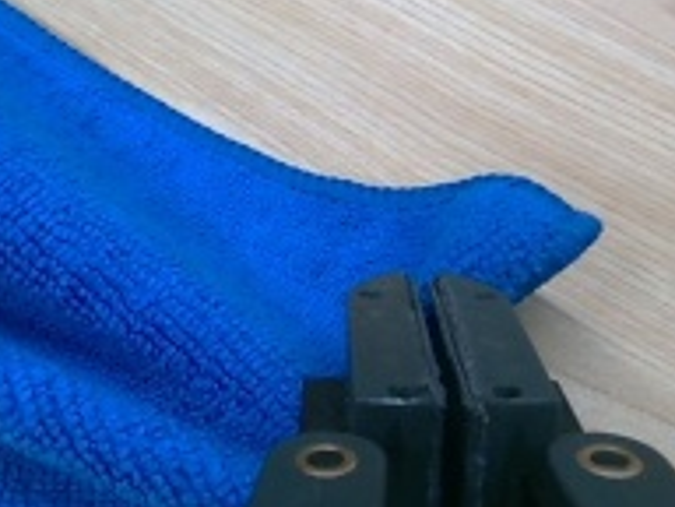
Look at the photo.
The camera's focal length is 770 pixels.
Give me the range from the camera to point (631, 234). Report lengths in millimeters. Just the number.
149
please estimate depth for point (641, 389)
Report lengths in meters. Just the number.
0.132
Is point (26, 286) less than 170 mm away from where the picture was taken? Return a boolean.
True
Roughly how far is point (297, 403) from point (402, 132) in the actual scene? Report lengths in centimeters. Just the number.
7.9
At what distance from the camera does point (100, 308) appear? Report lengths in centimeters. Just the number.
10.8
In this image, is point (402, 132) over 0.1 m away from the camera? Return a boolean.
True
